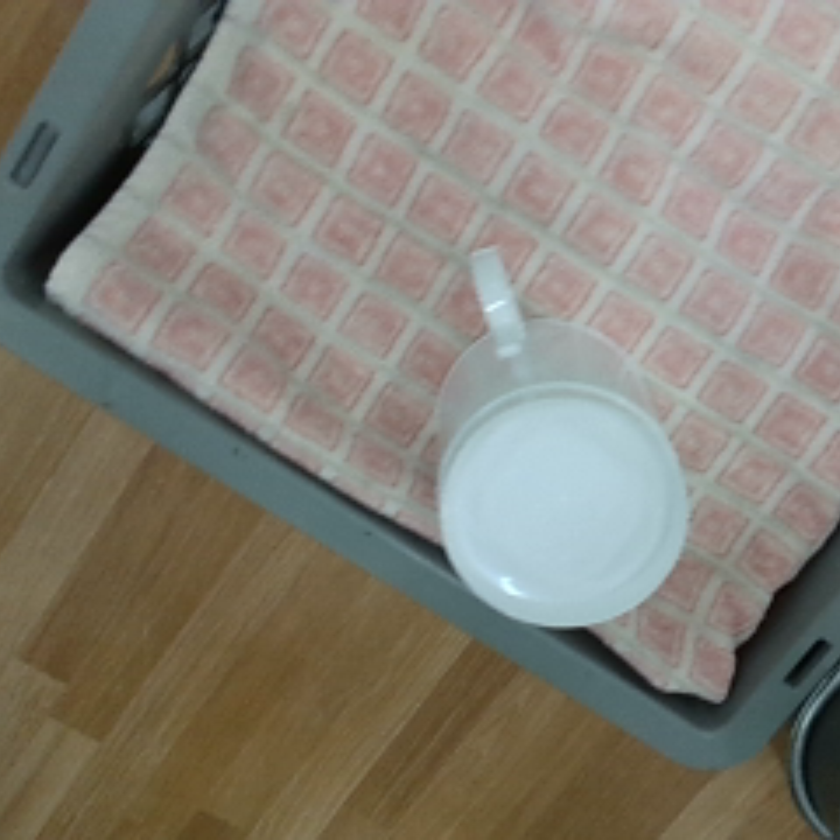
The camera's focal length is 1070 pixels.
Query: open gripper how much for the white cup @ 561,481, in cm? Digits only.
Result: 5.9
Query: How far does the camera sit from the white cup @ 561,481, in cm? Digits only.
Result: 28.2
